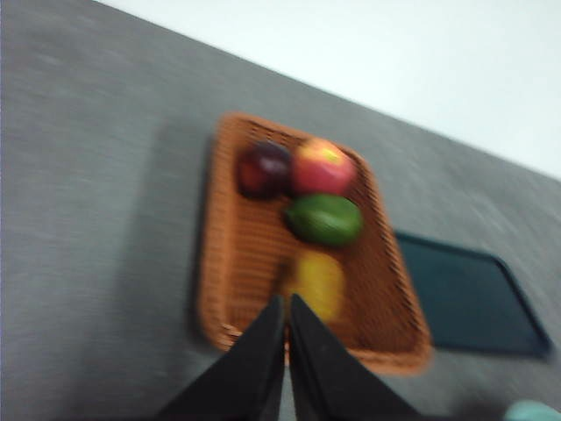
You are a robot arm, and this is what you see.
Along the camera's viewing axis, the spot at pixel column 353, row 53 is 0.716 m out.
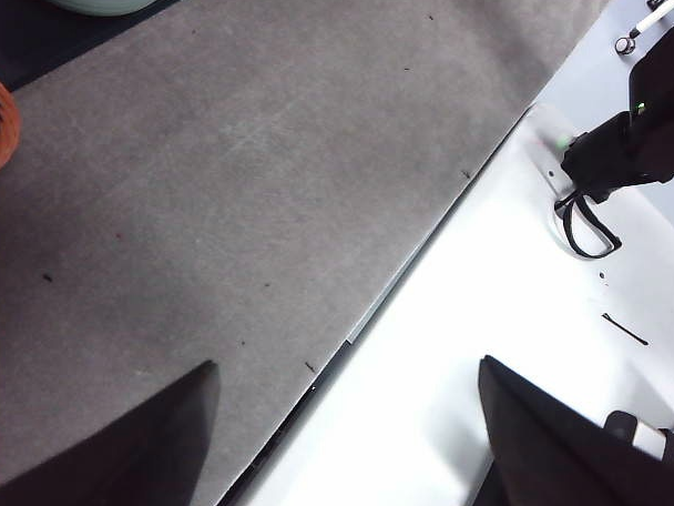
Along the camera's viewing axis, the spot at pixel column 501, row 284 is 0.412 m out.
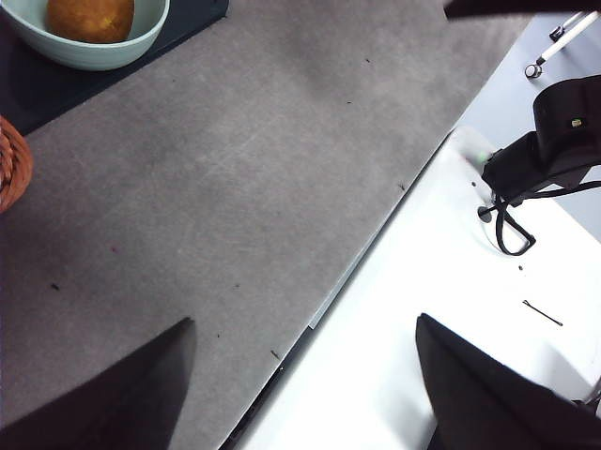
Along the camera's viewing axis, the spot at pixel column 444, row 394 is 0.101 m out.
